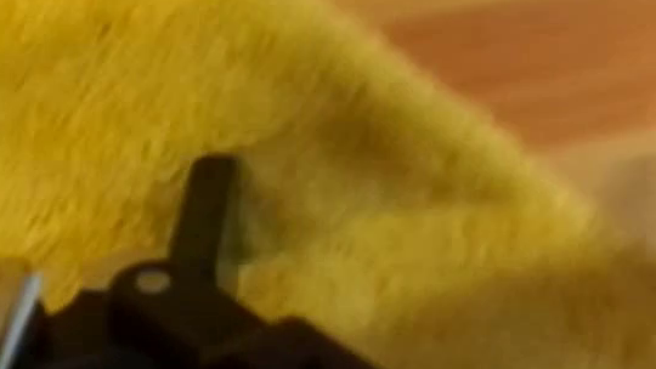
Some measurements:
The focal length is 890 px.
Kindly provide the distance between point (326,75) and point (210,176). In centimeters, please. 2.8 cm
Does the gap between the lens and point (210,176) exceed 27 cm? no
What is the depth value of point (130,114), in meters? 0.156 m
